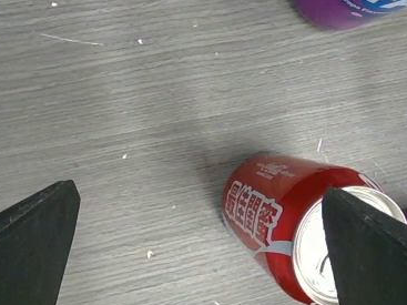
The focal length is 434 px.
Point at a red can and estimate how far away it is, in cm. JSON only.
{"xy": [266, 205], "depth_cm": 19.9}
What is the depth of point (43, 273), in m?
0.118
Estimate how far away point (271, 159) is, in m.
0.254
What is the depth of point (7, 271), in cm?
9.6
